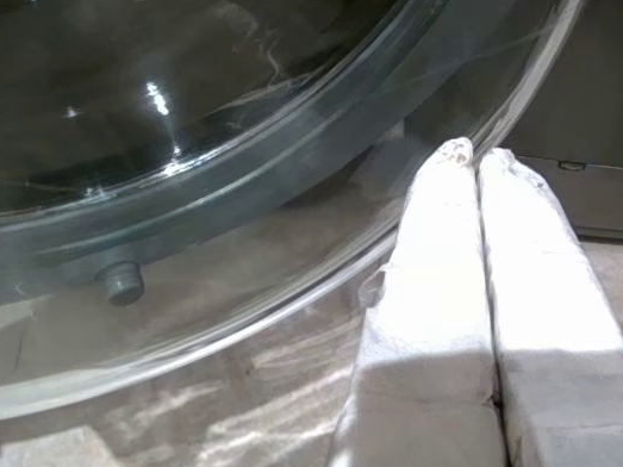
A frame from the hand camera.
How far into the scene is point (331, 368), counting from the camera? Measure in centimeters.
74.9
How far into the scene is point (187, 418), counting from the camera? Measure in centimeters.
73.9
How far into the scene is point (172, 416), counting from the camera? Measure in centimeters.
74.2
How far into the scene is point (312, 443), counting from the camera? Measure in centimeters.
71.5
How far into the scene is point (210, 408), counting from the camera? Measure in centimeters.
74.1
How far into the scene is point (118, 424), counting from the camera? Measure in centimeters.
74.4
